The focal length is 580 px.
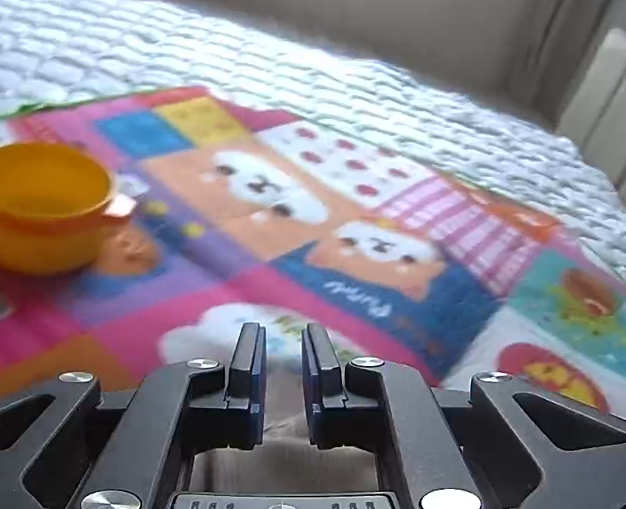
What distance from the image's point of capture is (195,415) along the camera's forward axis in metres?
0.094

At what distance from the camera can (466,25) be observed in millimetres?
2064

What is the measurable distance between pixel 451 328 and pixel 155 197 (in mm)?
317

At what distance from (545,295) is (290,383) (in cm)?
40.7

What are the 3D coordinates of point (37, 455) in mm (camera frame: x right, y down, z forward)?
(-36, 28, 68)

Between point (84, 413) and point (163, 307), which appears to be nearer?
point (84, 413)

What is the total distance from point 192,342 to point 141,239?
0.494 ft

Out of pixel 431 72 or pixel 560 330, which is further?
pixel 431 72

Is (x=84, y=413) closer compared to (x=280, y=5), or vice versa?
(x=84, y=413)

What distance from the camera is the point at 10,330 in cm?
34.8

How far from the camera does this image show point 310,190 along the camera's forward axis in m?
0.685

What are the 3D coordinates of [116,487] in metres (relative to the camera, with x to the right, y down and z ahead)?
(-0.023, 0.029, 0.064)

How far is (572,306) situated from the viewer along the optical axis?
2.177 ft

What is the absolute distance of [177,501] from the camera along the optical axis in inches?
2.50

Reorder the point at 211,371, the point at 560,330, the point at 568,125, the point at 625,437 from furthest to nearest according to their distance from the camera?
the point at 568,125 → the point at 560,330 → the point at 211,371 → the point at 625,437

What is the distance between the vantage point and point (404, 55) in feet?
6.935

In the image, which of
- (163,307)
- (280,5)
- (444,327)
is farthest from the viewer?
(280,5)

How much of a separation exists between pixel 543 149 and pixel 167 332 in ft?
3.503

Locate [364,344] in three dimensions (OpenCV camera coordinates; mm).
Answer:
(41, 72, 457)

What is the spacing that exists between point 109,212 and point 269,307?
0.151 meters

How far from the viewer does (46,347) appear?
34.5 centimetres

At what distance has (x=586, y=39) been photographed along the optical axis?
6.339 ft

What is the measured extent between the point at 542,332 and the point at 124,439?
0.593m
